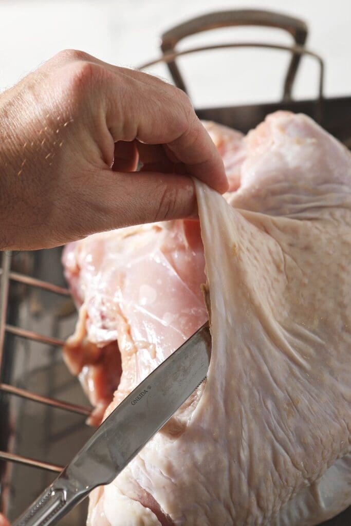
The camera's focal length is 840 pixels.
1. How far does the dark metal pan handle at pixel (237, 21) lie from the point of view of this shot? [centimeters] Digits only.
77.4
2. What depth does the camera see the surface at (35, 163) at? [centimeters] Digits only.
46.2
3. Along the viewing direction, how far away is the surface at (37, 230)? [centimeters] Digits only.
48.4
